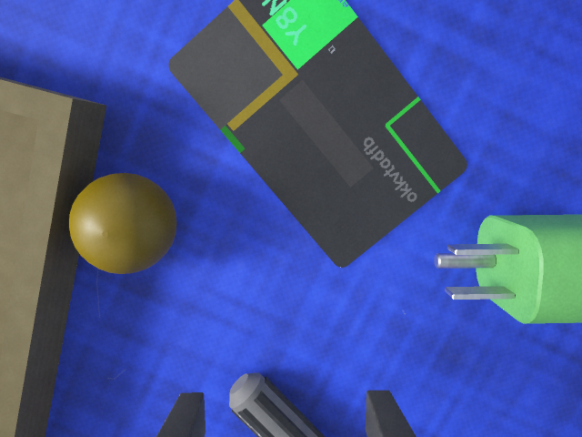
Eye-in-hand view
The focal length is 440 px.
**Question:** How much extra distance from the camera does pixel (420, 228) have compared with the ball at (123, 223)? Use cm.
**Answer:** It's 3.1 centimeters deeper.

**Question:** Is the card at (319, 117) further away from the camera than the charger at (528, 269)?
**Answer:** yes

**Question:** If I'm looking through this camera, how far away is pixel (563, 390)? Use cm.
**Answer:** Estimated at 15.7 centimeters.

**Question:** Guess how far pixel (53, 72) is from the lens. Use cm.
**Answer:** Depth: 13.4 centimeters.

